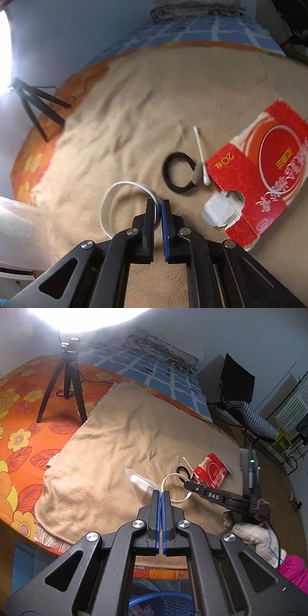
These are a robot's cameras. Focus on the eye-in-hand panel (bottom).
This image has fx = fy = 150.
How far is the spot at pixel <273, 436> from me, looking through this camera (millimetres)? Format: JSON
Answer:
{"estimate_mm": 952}
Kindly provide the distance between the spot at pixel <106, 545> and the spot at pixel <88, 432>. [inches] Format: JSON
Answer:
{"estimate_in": 11.0}
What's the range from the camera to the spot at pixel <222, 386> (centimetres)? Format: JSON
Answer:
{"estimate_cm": 121.1}
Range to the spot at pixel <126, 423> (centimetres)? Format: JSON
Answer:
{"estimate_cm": 36.0}
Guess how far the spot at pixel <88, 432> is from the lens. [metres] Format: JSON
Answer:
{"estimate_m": 0.294}
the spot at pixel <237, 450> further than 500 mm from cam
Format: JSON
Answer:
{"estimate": true}
